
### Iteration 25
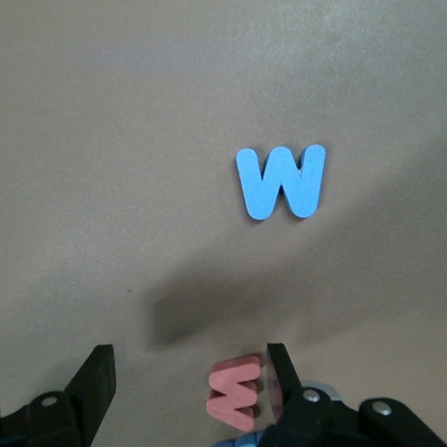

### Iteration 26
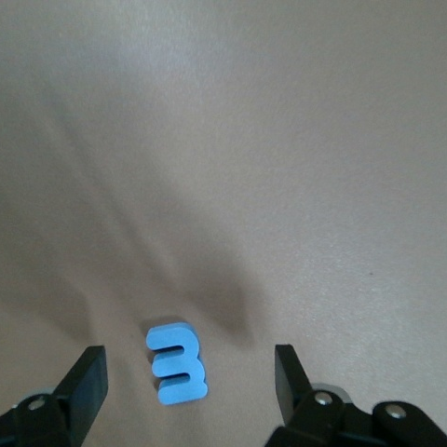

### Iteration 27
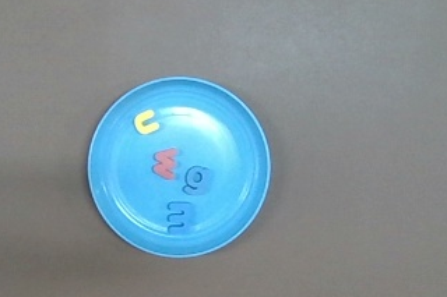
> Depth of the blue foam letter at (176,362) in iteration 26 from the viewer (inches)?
7
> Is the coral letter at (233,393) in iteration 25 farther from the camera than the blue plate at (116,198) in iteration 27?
No.
